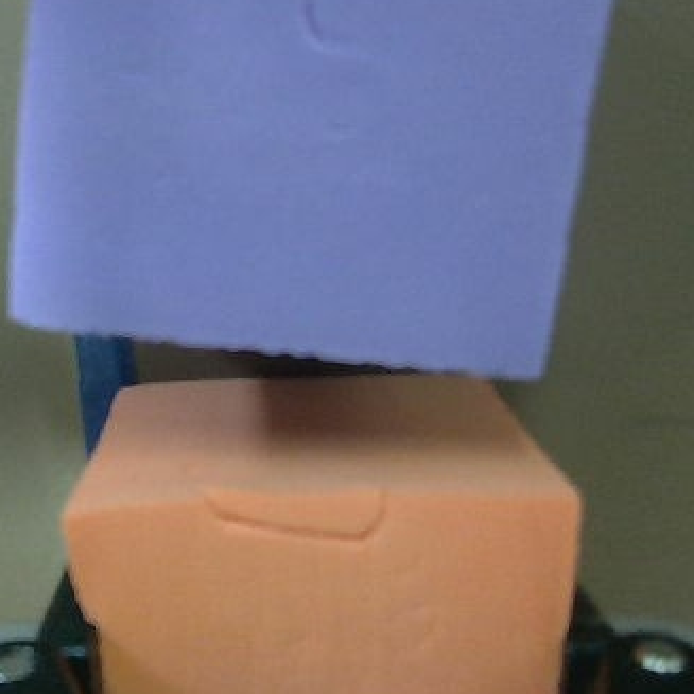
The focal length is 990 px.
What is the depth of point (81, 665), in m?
0.116
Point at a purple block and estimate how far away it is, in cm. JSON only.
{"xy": [317, 83], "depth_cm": 10.0}
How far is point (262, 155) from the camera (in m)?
0.102
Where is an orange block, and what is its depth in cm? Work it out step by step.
Location: (321, 605)
Opposite edges: (83, 605), (569, 605)
Size in the image = 569 − 83 = 486 px
Actual size ≈ 5.6 cm
Distance from the camera = focal length × actual size ÷ size in the image = 990 × 5.6 ÷ 486 = 11.4 cm
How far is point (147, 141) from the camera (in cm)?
10.2
